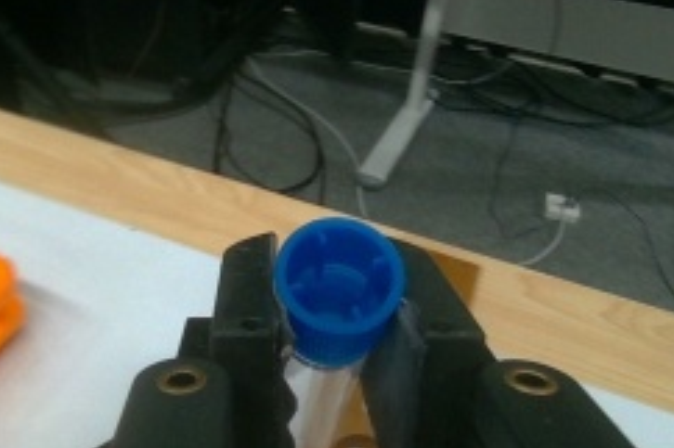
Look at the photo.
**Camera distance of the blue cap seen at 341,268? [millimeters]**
From where the picture was taken, the blue cap seen at 341,268 is about 88 millimeters away.

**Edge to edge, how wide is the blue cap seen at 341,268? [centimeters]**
A grasp on the blue cap seen at 341,268 requires a jaw opening of about 1.7 centimeters.

